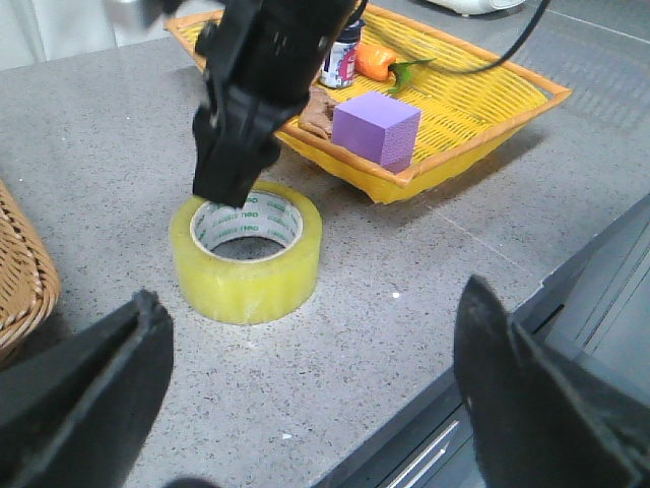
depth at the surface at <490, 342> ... 92 mm
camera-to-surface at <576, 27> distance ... 904 mm
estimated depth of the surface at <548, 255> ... 435 mm
